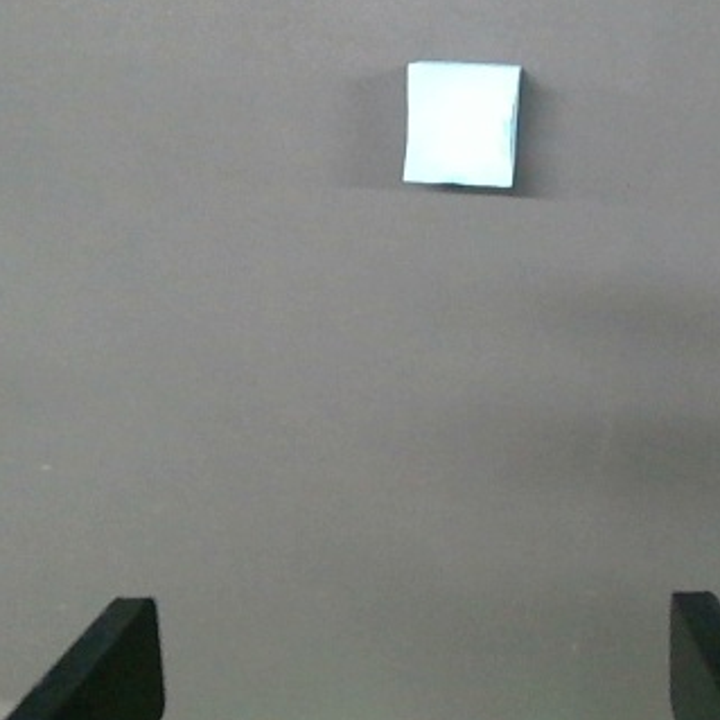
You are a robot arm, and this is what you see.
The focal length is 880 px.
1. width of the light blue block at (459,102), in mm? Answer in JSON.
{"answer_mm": 61}
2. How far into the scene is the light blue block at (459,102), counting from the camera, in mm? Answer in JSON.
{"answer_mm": 499}
